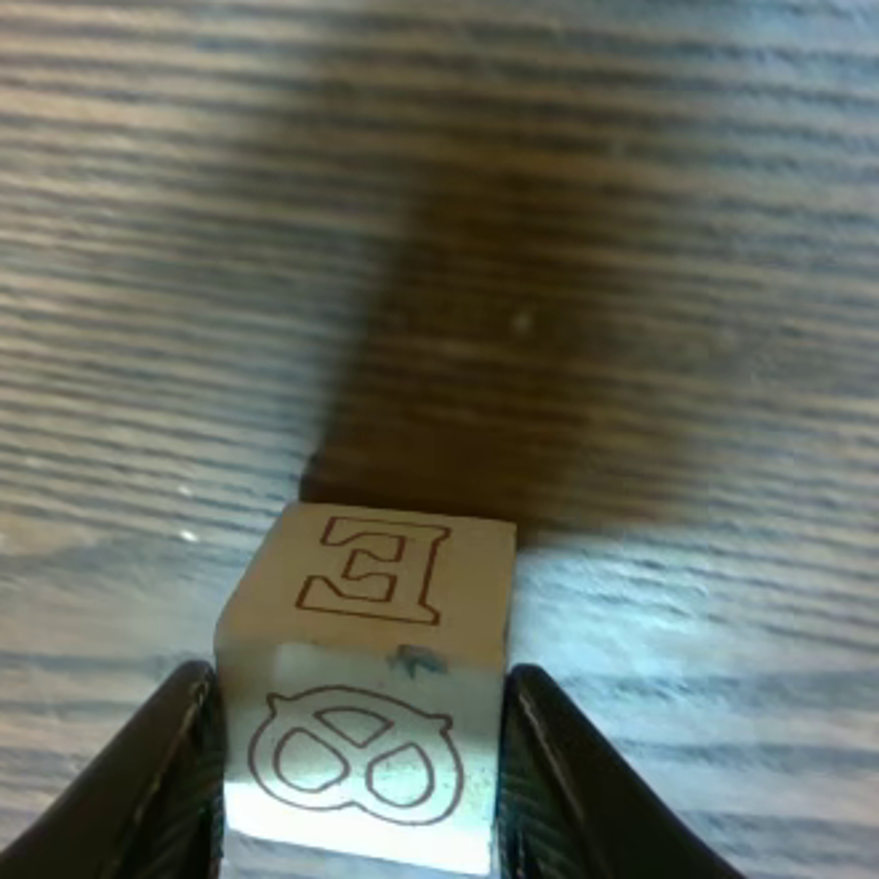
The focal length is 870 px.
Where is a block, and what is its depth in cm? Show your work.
Position in the image: (363, 621)
Endpoints: (219, 675), (500, 696)
Span in the image = √((500 - 219)² + (696 - 675)²) = 282 px
True span ≈ 2.9 cm
Depth = focal length · true span / span in the image = 870 · 2.9 / 282 = 8.9 cm
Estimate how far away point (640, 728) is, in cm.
11.9
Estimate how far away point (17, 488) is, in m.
0.129
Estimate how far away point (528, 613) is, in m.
0.117
